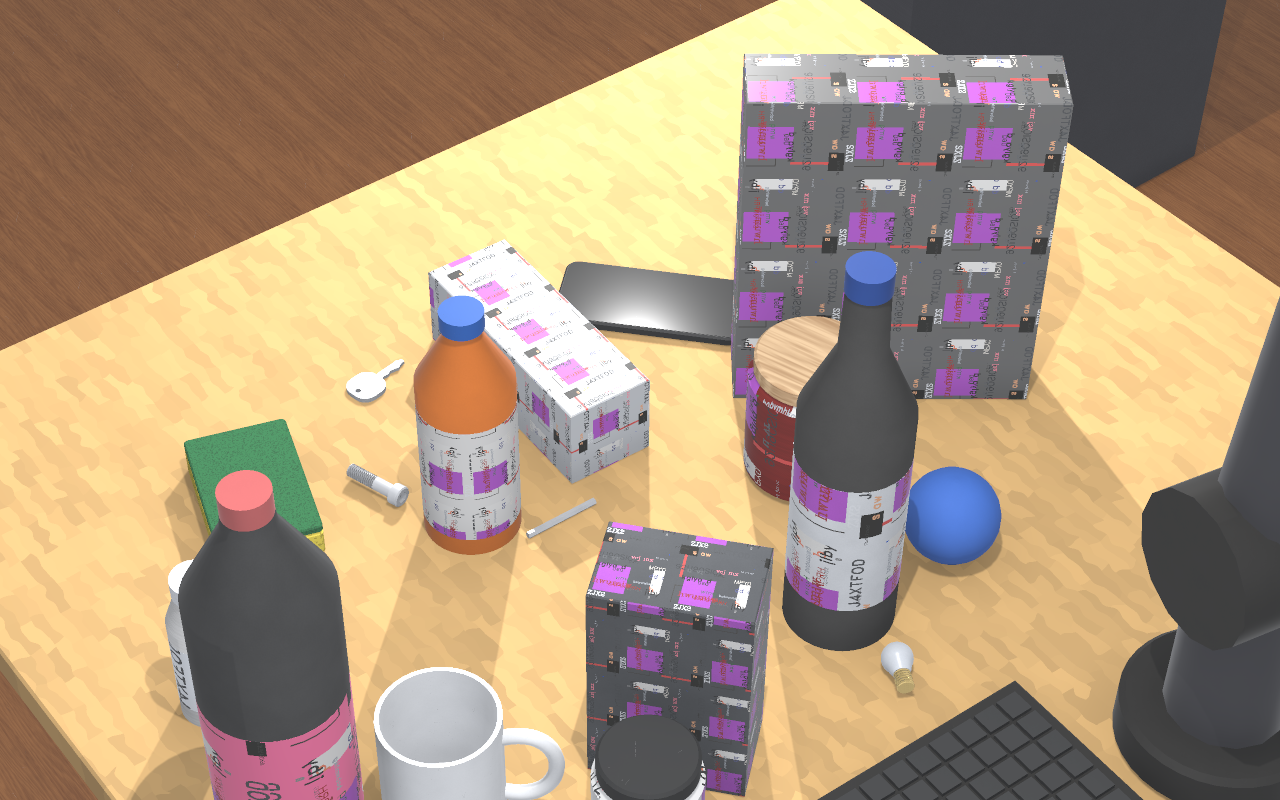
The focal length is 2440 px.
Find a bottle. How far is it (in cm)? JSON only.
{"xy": [467, 434], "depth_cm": 159.6}
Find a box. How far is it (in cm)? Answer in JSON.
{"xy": [680, 642], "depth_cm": 144.0}
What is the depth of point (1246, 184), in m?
3.301
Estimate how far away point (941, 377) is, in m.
1.776
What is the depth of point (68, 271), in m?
3.151
